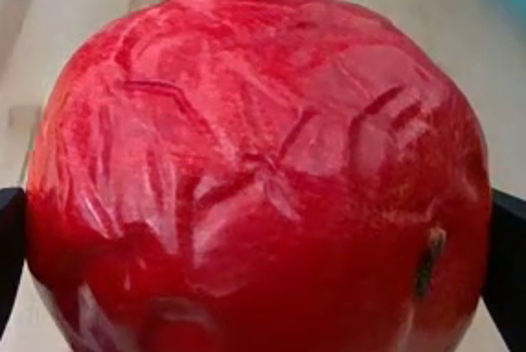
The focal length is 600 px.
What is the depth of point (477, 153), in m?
0.090
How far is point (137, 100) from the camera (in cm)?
8.8
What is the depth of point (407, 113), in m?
0.084
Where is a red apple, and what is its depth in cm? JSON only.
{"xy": [256, 211], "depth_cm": 7.6}
